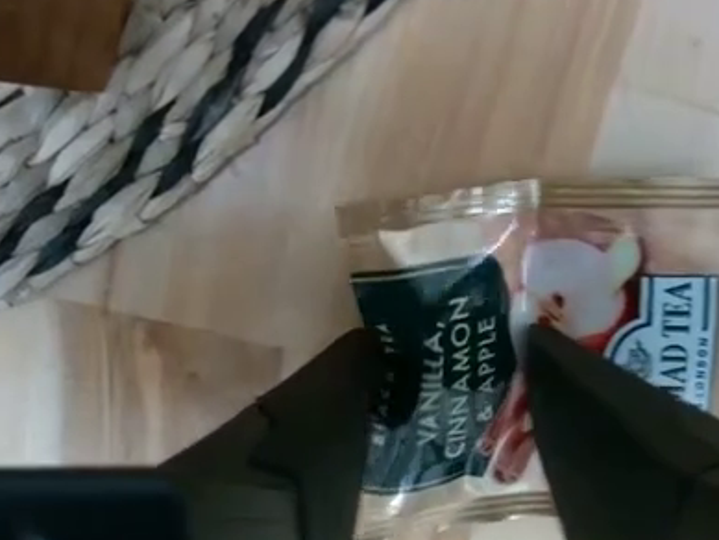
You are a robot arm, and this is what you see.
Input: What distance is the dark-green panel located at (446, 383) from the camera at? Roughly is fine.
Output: Maybe 0.09 m.
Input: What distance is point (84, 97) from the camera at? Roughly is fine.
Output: Maybe 0.08 m.
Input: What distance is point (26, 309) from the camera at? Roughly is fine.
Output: Maybe 0.09 m.
